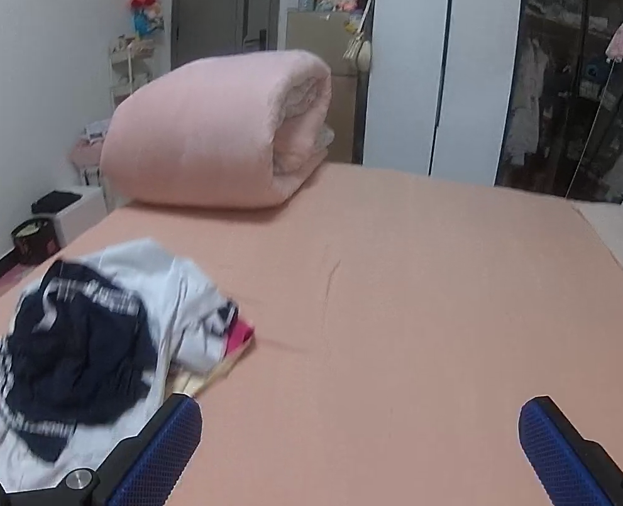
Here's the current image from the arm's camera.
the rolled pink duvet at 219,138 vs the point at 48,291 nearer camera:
the point at 48,291
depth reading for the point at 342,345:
0.54 meters
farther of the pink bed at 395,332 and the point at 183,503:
the pink bed at 395,332
